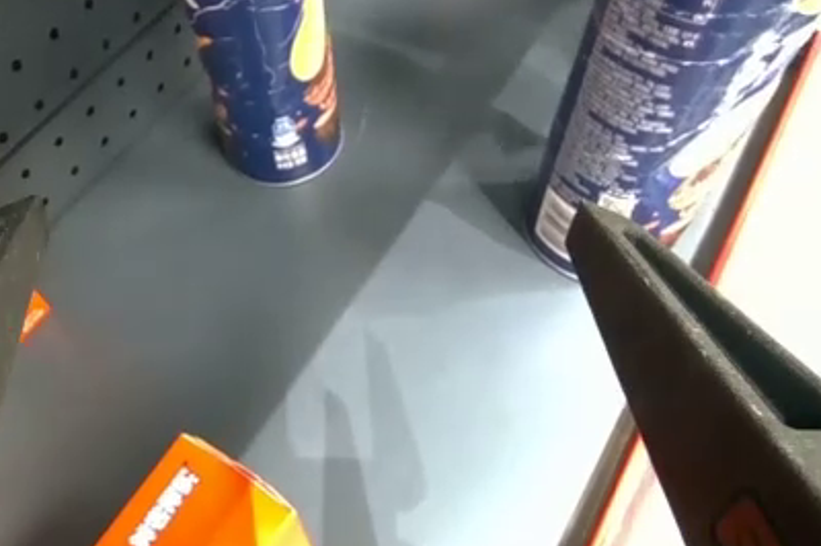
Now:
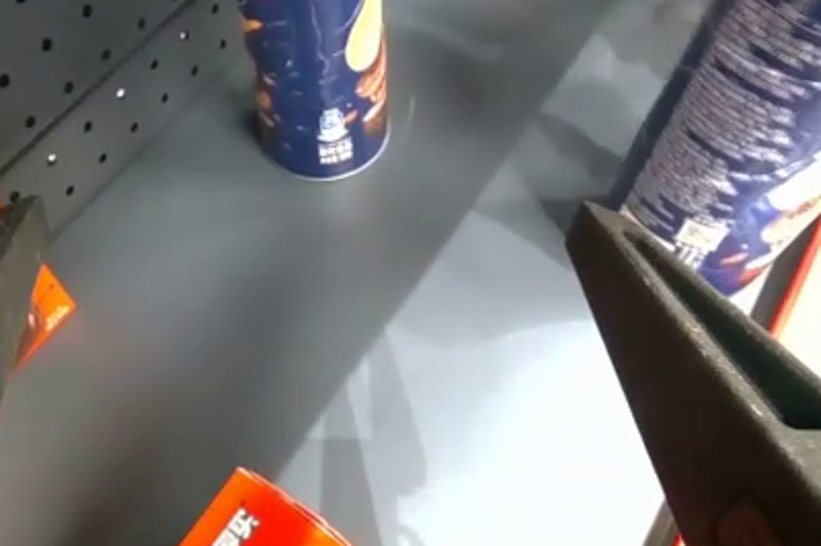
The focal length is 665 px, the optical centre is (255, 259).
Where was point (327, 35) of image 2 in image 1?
[271, 49]
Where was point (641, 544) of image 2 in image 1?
[580, 504]
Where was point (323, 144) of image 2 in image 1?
[278, 150]
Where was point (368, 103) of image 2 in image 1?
[317, 111]
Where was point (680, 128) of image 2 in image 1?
[583, 110]
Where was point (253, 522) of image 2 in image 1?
[194, 479]
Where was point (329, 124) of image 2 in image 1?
[281, 131]
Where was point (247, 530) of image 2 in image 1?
[188, 487]
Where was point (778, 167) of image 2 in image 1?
[670, 138]
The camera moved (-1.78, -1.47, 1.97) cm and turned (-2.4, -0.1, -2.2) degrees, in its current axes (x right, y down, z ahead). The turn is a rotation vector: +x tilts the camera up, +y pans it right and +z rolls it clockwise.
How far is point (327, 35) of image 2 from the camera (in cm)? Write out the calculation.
Match in image 1: (271, 49)
Lens distortion: small
With the camera's turn undone = (271, 49) rotated by (2.4, 0.1, 2.2) degrees = (281, 19)
Disparity in x = 281 - 327 = -46 px
Pixels from centre = 281 - 255 = 26 px
Depth = (focal length * move right - pixels from centre * move ahead) / disparity = (665 * (-1.78) - 26 * 1.97) / (-46) = (-1183.7 - 51.22) / (-46) = -1234.92 / (-46) = 26.8 cm
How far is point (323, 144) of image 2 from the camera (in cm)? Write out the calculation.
Match in image 1: (278, 150)
Lens distortion: small
With the camera's turn undone = (278, 150) rotated by (2.4, 0.1, 2.2) degrees = (284, 122)
Disparity in x = 284 - 323 = -39 px
Pixels from centre = 284 - 255 = 29 px
Depth = (focal length * move right - pixels from centre * move ahead) / disparity = (665 * (-1.78) - 29 * 1.97) / (-39) = (-1183.7 - 57.13) / (-39) = -1240.83 / (-39) = 31.8 cm
